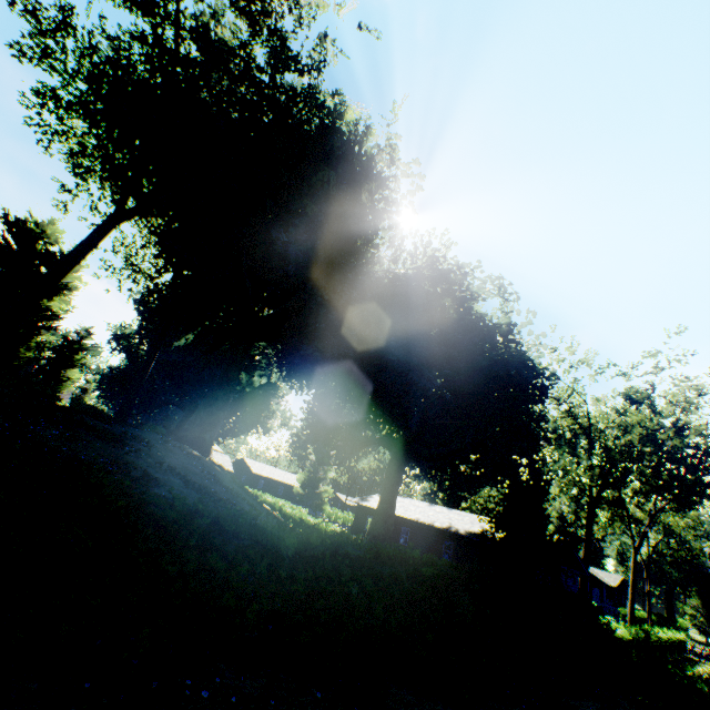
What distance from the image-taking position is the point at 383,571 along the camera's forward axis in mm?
7125

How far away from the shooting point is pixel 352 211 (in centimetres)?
2105

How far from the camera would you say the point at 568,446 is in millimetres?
31172

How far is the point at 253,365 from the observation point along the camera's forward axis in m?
33.1

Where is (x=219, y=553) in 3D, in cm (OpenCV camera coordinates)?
(-206, 300, 538)

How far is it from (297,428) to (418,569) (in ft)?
106

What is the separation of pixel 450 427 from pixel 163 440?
2449 centimetres

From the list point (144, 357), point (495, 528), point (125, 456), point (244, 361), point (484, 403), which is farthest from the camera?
point (144, 357)

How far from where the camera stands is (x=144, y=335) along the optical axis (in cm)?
4962

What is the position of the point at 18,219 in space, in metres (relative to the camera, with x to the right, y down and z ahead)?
(-37.05, -14.95, 39.06)

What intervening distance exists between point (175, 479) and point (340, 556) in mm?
8155

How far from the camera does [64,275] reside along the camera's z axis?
550 inches

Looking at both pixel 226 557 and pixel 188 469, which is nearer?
pixel 226 557

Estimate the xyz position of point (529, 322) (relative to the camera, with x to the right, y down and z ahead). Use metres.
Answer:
(16.15, -3.02, 32.81)

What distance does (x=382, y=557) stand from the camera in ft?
25.7

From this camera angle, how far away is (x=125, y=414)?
2409 centimetres

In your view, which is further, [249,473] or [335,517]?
[335,517]

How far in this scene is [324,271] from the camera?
22.0 metres

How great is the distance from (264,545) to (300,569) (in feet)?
2.49

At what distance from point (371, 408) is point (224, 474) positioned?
43.8ft

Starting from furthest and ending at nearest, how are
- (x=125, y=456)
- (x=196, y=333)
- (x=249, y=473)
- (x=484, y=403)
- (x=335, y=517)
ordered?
(x=335, y=517)
(x=249, y=473)
(x=196, y=333)
(x=484, y=403)
(x=125, y=456)

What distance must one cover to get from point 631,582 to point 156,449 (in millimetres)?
44973

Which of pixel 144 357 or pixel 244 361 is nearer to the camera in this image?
pixel 244 361
